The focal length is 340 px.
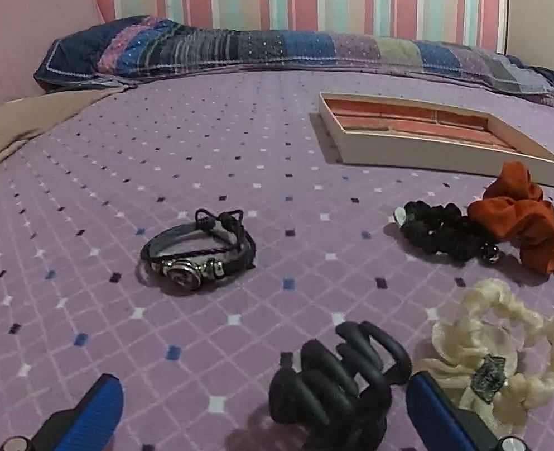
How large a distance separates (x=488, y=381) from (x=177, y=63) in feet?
4.05

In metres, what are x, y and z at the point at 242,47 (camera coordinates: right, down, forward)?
(-0.113, -0.628, 1.087)

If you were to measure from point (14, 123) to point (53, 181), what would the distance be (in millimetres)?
460

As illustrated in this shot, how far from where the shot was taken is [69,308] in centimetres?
17.2

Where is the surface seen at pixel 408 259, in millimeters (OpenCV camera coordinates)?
(86, 20, 213)

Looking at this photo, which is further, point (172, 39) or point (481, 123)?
point (172, 39)

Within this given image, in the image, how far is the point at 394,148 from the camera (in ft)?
1.15

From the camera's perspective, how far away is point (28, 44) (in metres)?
0.94

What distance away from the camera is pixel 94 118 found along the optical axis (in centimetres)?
63.7

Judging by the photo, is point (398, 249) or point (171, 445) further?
point (398, 249)

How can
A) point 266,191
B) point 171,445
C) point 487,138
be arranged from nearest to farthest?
point 171,445 → point 266,191 → point 487,138

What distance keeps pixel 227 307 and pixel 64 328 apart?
0.10m

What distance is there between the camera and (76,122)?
0.63 metres

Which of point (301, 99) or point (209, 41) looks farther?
point (209, 41)

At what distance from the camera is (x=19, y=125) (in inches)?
23.39

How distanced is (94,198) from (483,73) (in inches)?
55.62

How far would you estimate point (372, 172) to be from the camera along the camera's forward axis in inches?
13.51

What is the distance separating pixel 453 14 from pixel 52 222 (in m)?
2.08

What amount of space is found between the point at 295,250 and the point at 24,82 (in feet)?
4.26

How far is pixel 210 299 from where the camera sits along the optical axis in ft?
0.61

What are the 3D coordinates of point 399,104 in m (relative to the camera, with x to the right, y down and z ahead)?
(0.212, -0.216, 0.549)

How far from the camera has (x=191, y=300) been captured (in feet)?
0.60

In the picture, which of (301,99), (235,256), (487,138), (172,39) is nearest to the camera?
(235,256)
